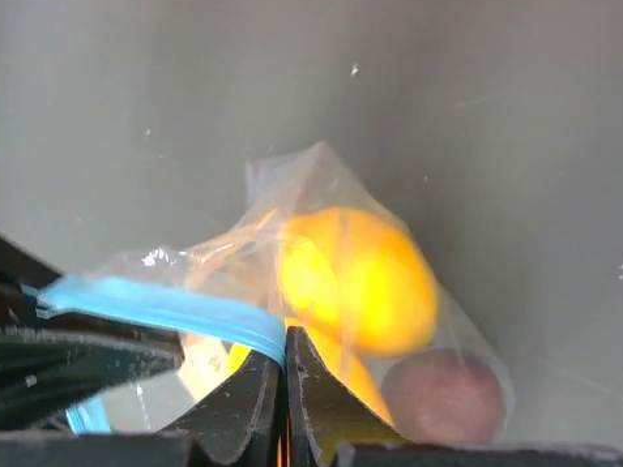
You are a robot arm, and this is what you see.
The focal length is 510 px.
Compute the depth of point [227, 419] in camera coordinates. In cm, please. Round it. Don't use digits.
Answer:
eight centimetres
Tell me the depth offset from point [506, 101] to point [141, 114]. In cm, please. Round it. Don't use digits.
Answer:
nine centimetres
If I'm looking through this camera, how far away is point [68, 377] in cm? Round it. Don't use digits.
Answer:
seventeen centimetres
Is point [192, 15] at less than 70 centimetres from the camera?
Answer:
yes
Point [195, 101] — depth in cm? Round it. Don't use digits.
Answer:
thirty-five centimetres
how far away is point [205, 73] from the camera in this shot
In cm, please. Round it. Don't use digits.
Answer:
thirty-five centimetres
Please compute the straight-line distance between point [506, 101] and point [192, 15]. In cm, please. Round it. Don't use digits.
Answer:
twenty-one centimetres
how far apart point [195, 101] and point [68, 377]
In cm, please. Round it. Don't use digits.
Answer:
twenty-three centimetres
